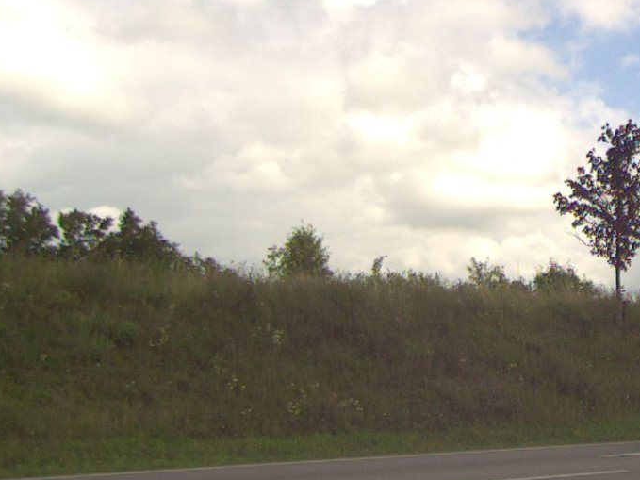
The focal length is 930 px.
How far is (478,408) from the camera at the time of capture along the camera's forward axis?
19839 mm

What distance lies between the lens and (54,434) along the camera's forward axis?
16.3 m

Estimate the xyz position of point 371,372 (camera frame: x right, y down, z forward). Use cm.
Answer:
(113, 274, 2011)

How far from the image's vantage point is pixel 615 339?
78.0 feet

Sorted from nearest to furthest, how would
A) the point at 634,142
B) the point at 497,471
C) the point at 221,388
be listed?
the point at 497,471 → the point at 221,388 → the point at 634,142

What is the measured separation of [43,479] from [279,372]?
314 inches

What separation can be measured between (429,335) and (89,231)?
10256mm

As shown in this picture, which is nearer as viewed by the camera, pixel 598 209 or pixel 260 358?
pixel 260 358

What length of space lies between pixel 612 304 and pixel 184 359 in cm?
1259

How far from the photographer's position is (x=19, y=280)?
19809mm

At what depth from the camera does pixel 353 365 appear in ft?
66.3

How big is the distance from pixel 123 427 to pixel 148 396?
1053mm

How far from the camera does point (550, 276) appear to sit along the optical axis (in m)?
30.9

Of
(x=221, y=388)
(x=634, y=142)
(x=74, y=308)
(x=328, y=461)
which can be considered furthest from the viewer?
(x=634, y=142)

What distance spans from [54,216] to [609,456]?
59.2 feet

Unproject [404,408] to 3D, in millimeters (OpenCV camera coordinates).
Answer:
(1767, 3380, 19172)

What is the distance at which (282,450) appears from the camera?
630 inches

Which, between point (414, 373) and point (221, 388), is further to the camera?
point (414, 373)

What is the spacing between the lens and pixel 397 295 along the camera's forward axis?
23.5 meters

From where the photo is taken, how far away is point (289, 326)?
20718mm

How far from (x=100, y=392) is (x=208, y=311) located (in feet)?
11.9

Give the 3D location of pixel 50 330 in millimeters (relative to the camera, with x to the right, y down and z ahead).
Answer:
(-5083, 1724, 18933)

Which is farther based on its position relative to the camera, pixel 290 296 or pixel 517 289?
pixel 517 289
